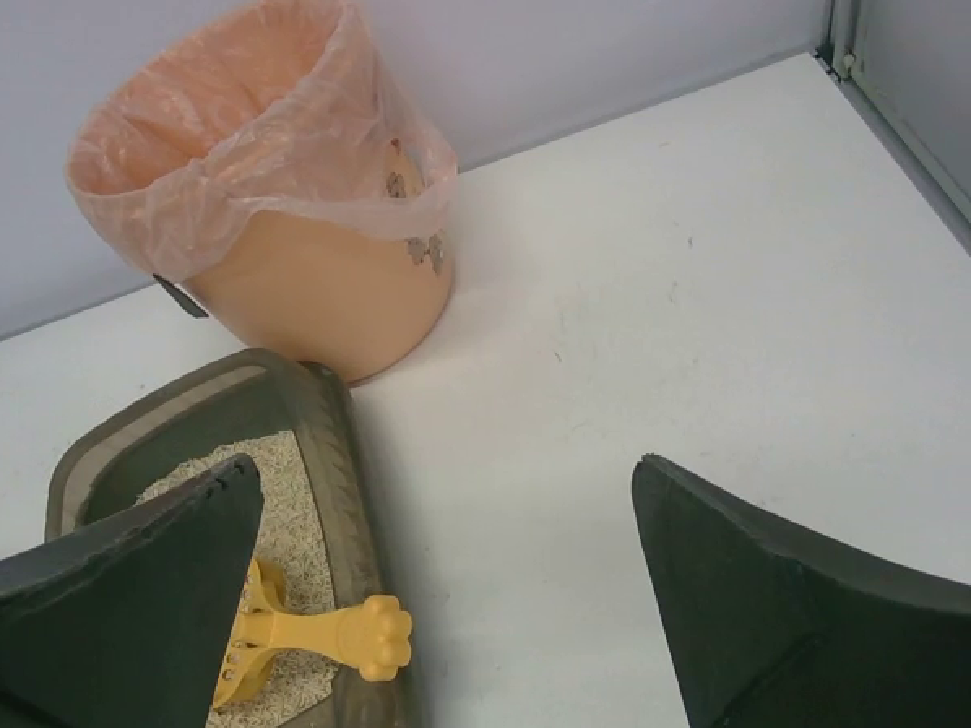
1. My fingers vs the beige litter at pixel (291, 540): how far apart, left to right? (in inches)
left: 4.9 inches
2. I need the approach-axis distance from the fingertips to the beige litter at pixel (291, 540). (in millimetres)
141 millimetres
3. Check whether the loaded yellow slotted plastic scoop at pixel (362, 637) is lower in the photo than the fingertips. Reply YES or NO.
YES
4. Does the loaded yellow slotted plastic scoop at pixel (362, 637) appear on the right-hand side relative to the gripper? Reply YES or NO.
NO
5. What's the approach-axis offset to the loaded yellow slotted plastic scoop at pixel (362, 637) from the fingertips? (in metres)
0.024 metres
